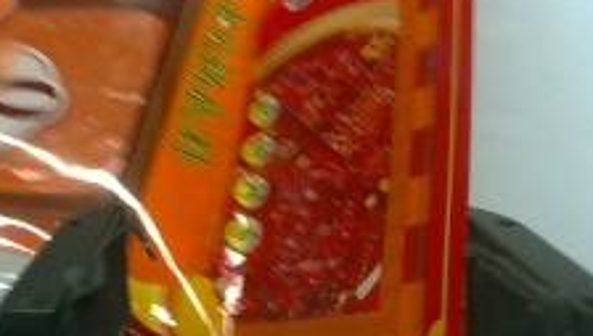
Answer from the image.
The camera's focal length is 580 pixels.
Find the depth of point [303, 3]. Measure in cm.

17

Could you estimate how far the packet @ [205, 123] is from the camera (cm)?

15

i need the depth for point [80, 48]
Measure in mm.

157

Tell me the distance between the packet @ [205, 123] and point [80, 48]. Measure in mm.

42

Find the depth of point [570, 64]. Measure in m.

0.17

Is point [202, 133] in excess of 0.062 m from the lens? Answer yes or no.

yes

